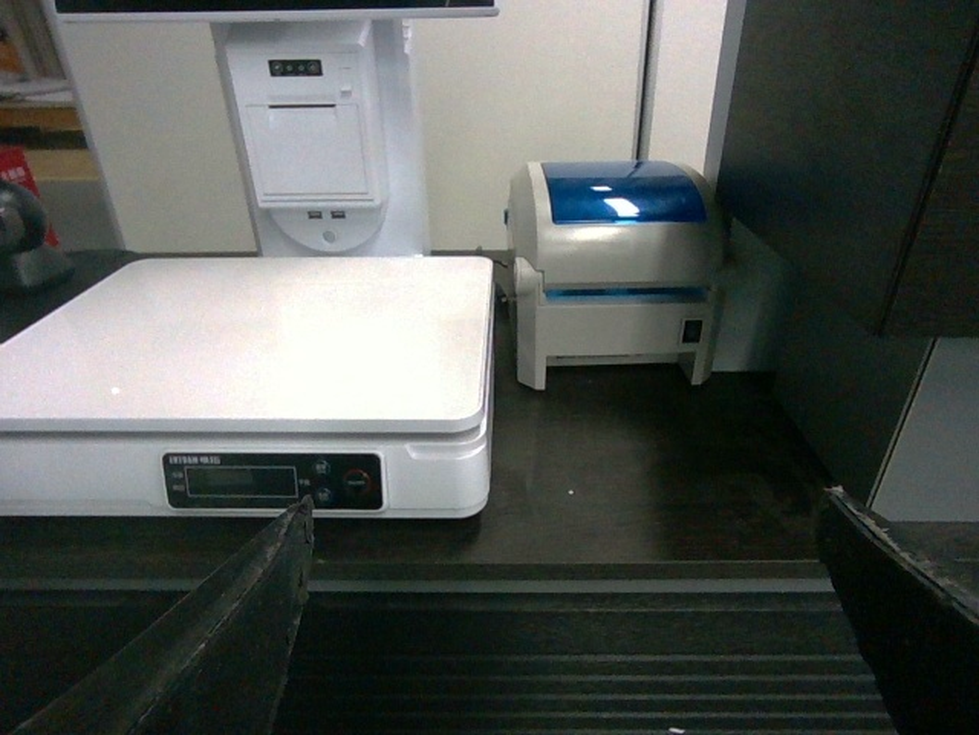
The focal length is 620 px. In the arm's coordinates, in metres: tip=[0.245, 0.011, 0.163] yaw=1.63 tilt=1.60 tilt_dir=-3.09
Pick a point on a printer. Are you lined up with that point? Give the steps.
Printer: at (615, 268)
Where the gripper would land if lowered vertically: below the picture
Error right in the picture: about 0.079 m
Error up in the picture: about 0.399 m
Picture right, in the arm's axes = (cos(yaw), sin(yaw)) = (cos(1.63), sin(1.63)) = (-0.059, 0.998)
Picture up, in the arm's axes = (-sin(yaw), cos(yaw)) = (-0.998, -0.059)
Move = error right * picture right + error up * picture up = 0.079 * (-0.059, 0.998) + 0.399 * (-0.998, -0.059) = (-0.403, 0.055) m
New position = tip + move = (0.245, 0.011) + (-0.403, 0.055) = (-0.158, 0.066) m
Length of the move = sqrt((-0.403)^2 + 0.055^2) = 0.407 m
Lined up (within 0.02 m)? 0.407 >= 0.02, so no
